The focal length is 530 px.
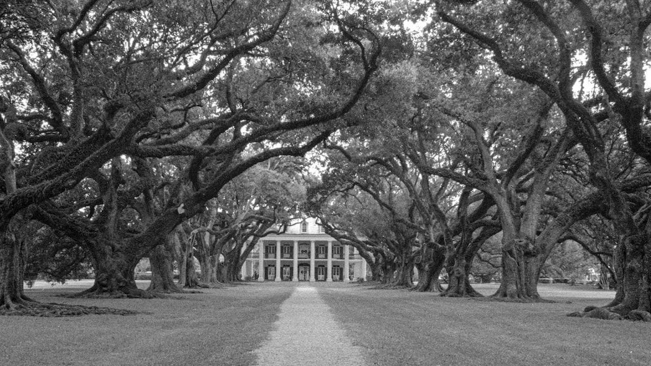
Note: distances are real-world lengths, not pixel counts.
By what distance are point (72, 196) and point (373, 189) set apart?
64.6 ft

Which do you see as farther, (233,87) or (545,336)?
(233,87)

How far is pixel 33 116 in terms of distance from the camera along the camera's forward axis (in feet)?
64.6

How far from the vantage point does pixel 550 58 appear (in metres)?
15.5

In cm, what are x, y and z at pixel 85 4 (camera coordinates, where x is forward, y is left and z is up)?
(1557, 698, 519)

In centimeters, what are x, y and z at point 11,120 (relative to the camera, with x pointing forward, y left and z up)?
(1780, 1065, 212)

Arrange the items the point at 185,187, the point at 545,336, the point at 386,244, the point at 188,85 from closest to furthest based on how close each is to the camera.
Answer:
the point at 545,336, the point at 188,85, the point at 185,187, the point at 386,244

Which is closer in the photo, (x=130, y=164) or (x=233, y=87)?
(x=233, y=87)

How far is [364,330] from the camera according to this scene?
37.1 ft

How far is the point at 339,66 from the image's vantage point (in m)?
15.5

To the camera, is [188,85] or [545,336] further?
[188,85]

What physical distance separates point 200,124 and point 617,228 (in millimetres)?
13588

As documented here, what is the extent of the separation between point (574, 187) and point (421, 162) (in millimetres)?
7587

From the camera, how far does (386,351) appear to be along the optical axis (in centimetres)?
845

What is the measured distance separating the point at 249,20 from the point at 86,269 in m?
31.8

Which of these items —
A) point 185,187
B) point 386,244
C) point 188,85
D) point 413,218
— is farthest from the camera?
point 386,244

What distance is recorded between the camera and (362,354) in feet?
26.7

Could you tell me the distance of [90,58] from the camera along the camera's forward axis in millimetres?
16930

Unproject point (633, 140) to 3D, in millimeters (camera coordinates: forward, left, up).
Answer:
(13765, -7805, 1057)

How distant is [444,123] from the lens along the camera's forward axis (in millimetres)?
23352

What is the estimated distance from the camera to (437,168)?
94.4 feet

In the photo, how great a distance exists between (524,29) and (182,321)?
487 inches

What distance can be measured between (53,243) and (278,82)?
1690 centimetres
